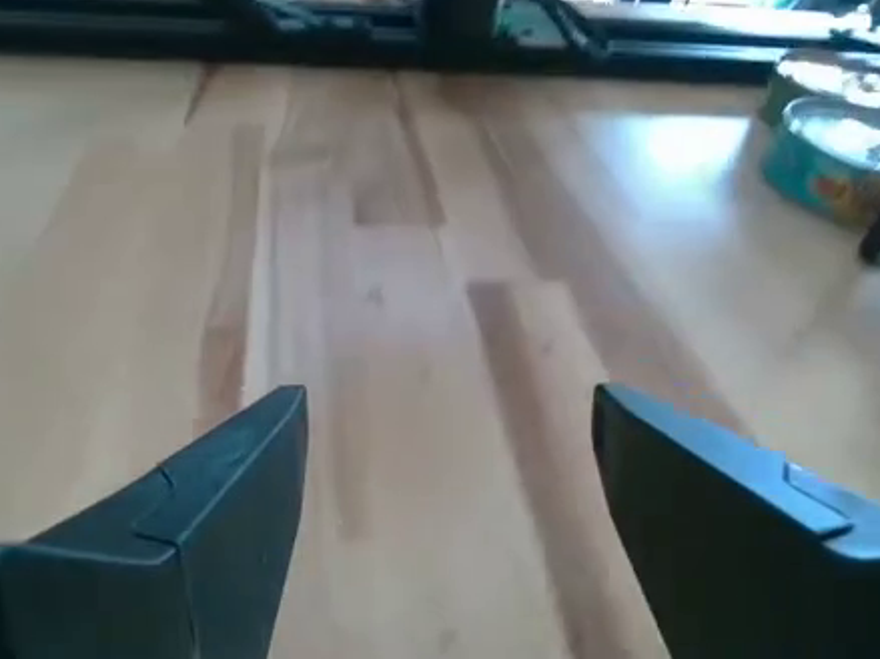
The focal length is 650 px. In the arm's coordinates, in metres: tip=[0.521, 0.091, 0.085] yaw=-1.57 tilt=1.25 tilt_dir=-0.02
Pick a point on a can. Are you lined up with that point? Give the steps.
Can: pixel (810, 75)
Going straight down, the gripper lands at: (413, 640)
Offset right in the picture ≈ 0.259 m
Offset up in the picture ≈ 0.345 m
Picture right, in the arm's axes = (cos(yaw), sin(yaw)) = (cos(-1.57), sin(-1.57)) = (0.001, -1.000)
Picture up, in the arm's axes = (-sin(yaw), cos(yaw)) = (1.000, 0.001)
Move = offset right × picture right + offset up × picture up = 0.259 × (0.001, -1.000) + 0.345 × (1.000, 0.001) = (0.345, -0.259) m
New position = tip + move = (0.521, 0.091) + (0.345, -0.259) = (0.866, -0.168) m
Distance to move = √(0.345² + (-0.259)²) = 0.431 m
Lined up (within 0.02 m)? 0.431 ≥ 0.02, so no
